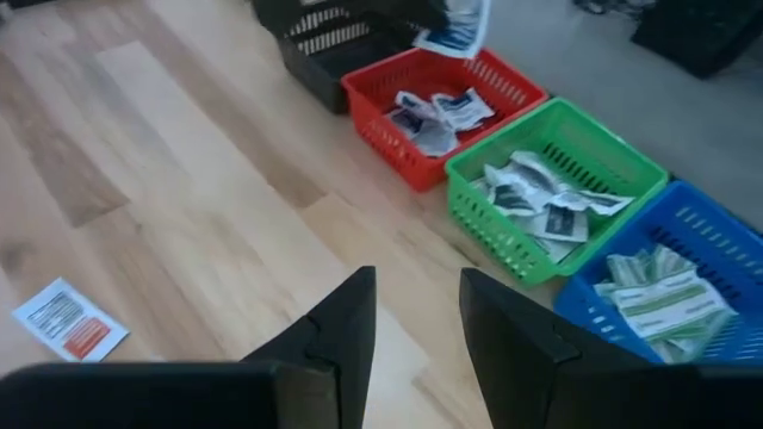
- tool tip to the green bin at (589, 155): 0.299 m
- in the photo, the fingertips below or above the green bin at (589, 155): below
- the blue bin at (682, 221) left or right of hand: right
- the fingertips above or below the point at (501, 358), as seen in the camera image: above
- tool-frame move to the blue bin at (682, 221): right by 0.232 m, down by 0.058 m, forward by 0.194 m
